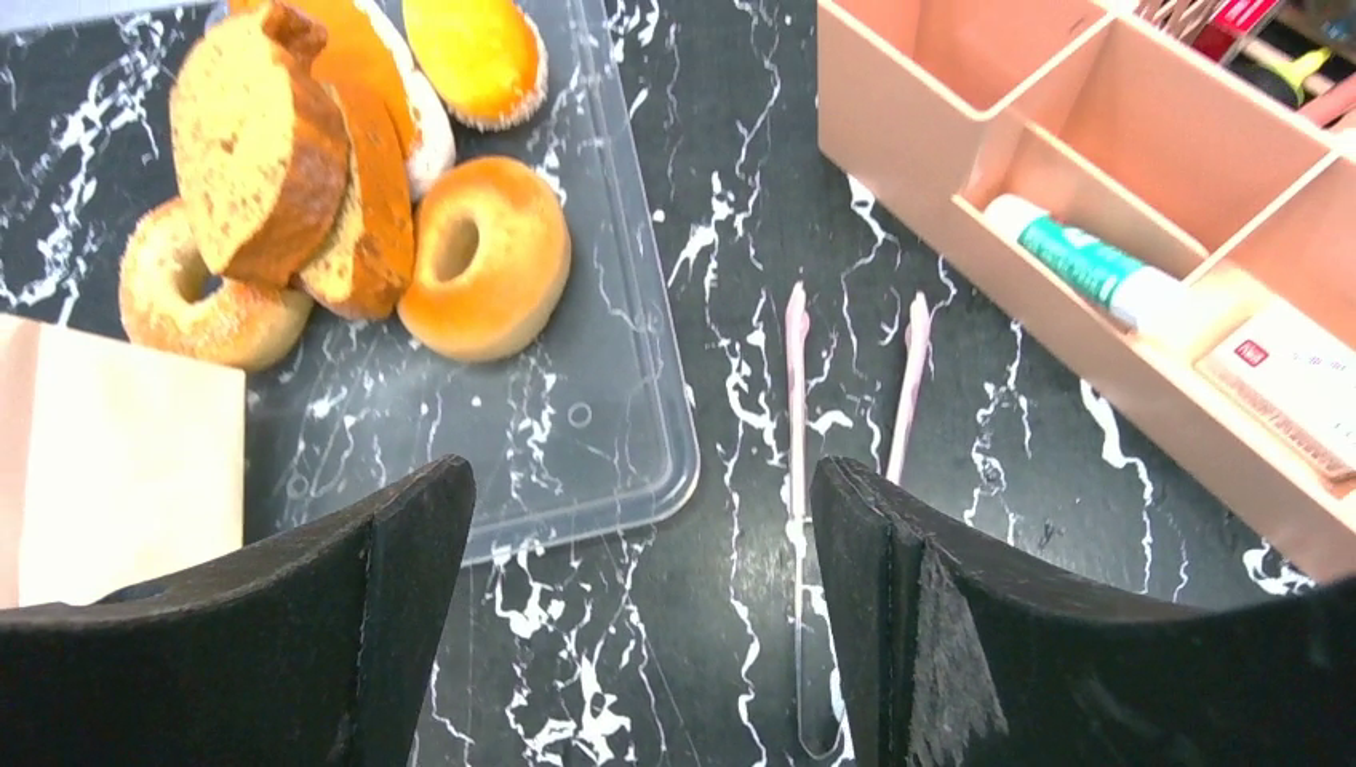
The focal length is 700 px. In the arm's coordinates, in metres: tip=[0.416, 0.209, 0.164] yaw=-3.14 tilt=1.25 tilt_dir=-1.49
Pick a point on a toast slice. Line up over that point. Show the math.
Toast slice: at (256, 144)
Going straight down, the gripper lands at: (729, 555)
Offset right in the picture ~ -0.179 m
Offset up in the picture ~ 0.161 m
Picture right, in the arm's axes = (cos(yaw), sin(yaw)) = (cos(-3.14), sin(-3.14)) = (-1.000, -0.002)
Picture up, in the arm's axes = (-sin(yaw), cos(yaw)) = (0.002, -1.000)
Move = offset right * picture right + offset up * picture up = -0.179 * (-1.000, -0.002) + 0.161 * (0.002, -1.000) = (0.179, -0.161) m
New position = tip + move = (0.416, 0.209) + (0.179, -0.161) = (0.595, 0.048) m
Length of the move = sqrt(0.179**2 + (-0.161)**2) = 0.241 m
Lined up before moving (within 0.02 m)? 0.241 >= 0.02, so no
